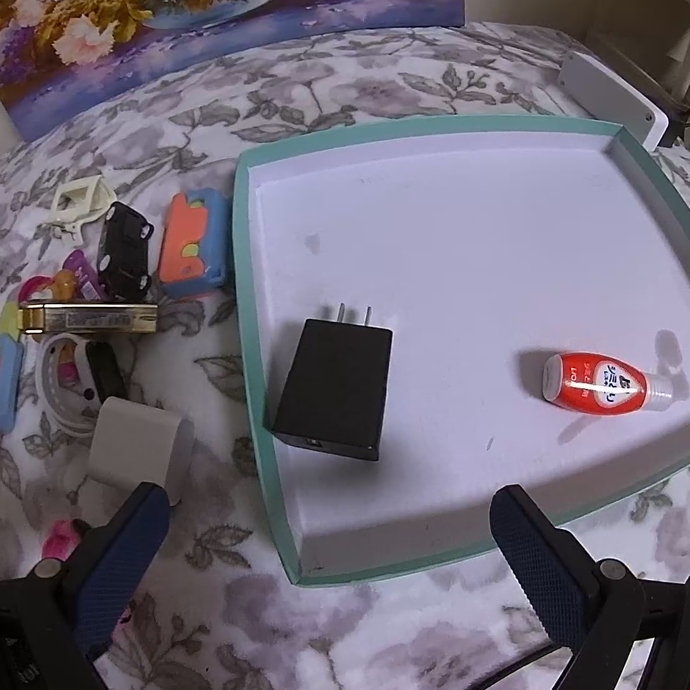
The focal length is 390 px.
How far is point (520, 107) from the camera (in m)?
0.240
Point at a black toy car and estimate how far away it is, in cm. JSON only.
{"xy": [124, 250], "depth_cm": 20.1}
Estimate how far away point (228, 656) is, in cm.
14.1
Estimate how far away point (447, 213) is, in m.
0.203
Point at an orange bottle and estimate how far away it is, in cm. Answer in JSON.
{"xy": [604, 386], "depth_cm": 14.0}
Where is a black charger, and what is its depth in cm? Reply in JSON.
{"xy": [333, 389], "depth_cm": 14.9}
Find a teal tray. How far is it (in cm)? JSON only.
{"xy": [250, 332], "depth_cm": 16.7}
